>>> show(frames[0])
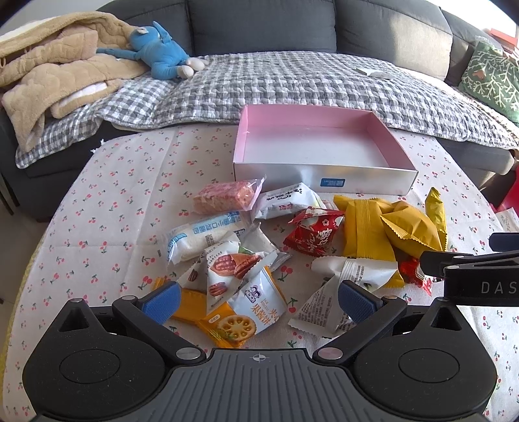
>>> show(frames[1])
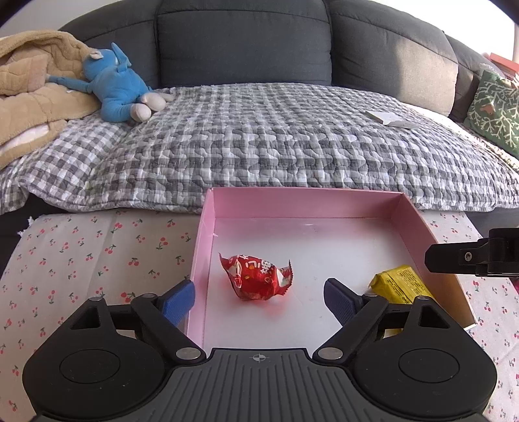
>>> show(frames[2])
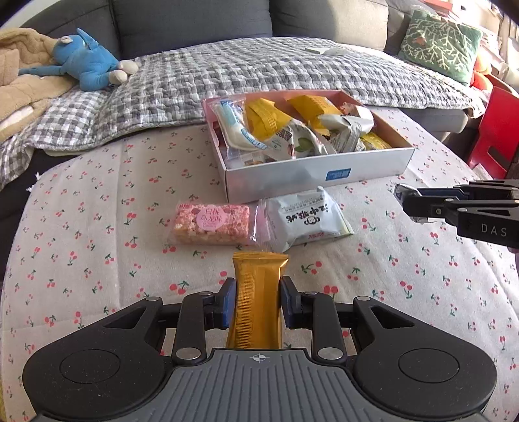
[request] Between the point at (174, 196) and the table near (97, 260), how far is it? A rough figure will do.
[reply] About 11 cm
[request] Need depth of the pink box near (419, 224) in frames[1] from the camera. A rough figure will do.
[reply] About 25 cm
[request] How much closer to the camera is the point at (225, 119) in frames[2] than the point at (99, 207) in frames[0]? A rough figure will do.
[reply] 6 cm
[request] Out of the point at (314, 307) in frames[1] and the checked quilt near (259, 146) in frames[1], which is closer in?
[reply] The point at (314, 307) in frames[1]
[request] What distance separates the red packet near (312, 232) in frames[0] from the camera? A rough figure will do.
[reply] About 21 cm
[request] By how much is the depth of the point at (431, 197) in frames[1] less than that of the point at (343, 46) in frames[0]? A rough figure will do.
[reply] 44 cm
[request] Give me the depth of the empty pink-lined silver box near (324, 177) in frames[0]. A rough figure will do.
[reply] About 29 cm
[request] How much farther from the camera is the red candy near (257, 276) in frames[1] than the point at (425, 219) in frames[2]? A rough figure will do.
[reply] 4 cm
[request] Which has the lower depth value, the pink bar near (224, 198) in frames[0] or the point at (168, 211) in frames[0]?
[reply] The pink bar near (224, 198) in frames[0]
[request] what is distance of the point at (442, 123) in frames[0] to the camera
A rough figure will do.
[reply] About 42 cm
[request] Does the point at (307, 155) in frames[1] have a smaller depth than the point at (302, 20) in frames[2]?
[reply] Yes
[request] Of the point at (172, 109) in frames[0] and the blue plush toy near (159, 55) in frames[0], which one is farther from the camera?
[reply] The blue plush toy near (159, 55) in frames[0]
